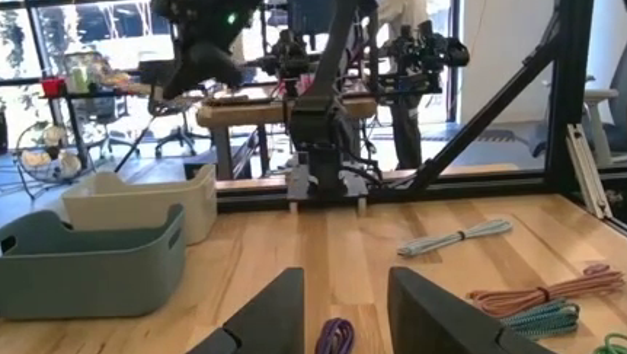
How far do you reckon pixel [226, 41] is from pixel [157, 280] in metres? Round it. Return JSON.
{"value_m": 0.30}
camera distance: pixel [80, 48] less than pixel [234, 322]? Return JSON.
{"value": false}
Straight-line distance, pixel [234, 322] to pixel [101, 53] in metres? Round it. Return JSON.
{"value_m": 4.80}
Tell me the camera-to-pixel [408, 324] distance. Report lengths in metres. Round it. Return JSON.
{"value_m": 0.09}
